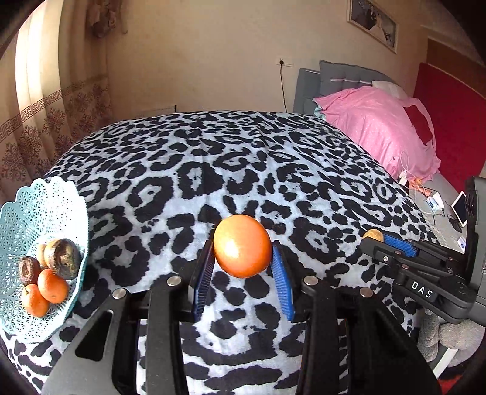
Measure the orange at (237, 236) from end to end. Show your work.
True span ≈ 3.9 cm
Opposite edges: (228, 216), (254, 274)
Span in the image = sqrt((254 - 228)^2 + (274 - 216)^2) = 64 px
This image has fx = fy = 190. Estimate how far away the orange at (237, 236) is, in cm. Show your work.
Distance = focal length * true span / span in the image = 190 * 3.9 / 64 = 11.6 cm
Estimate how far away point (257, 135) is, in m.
0.360
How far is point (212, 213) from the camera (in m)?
0.224
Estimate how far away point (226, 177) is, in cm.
26.8
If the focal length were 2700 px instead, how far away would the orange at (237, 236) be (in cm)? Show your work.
Distance = focal length * true span / span in the image = 2700 * 3.9 / 64 = 164.5 cm
